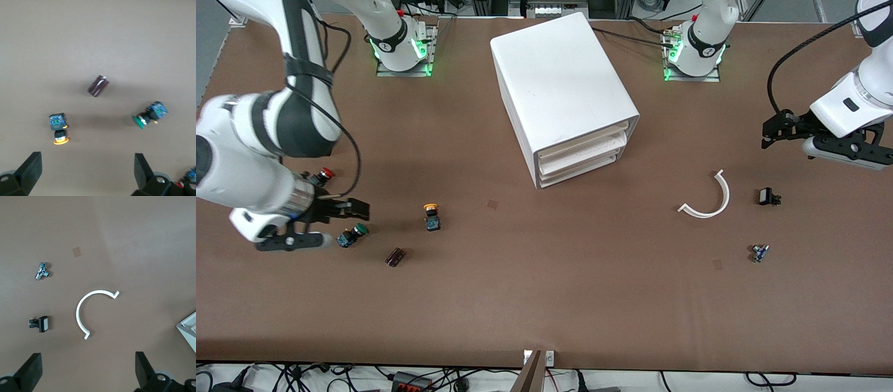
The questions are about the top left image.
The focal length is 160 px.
Figure out the depth difference between the spot at pixel (154, 167) and the closer spot at pixel (144, 25)
Answer: around 0.06 m
Check which of the spot at pixel (90, 176) and the spot at pixel (141, 35) is farther from the camera.
Answer: the spot at pixel (90, 176)
What's the length of the vector from the spot at pixel (144, 25) to the button at (58, 129)?
Answer: around 0.33 m
How far off is the button at (58, 129) from whoever took this picture?
Answer: around 0.41 m
